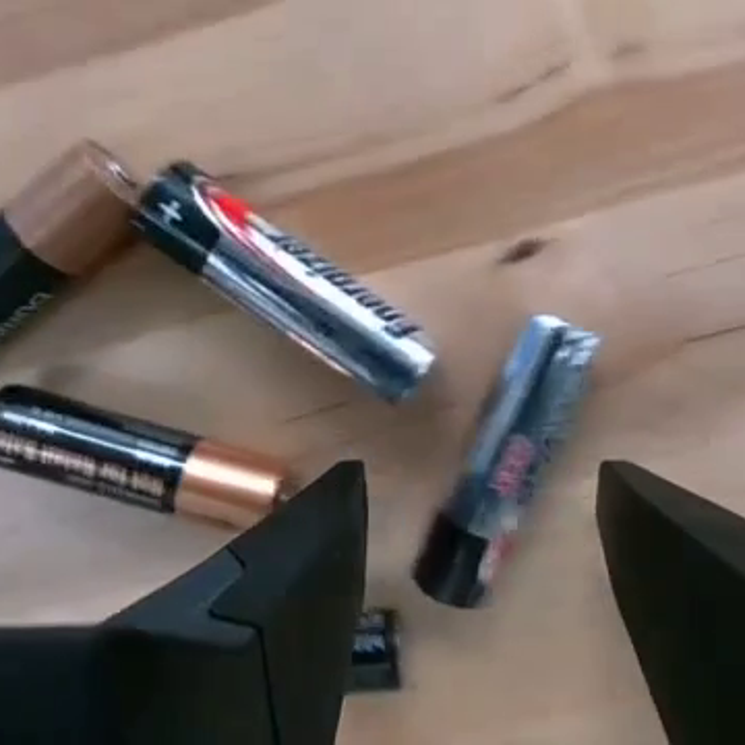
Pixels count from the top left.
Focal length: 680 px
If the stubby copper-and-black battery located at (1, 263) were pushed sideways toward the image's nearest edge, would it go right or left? left
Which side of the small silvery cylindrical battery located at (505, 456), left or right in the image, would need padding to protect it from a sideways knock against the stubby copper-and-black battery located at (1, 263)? left
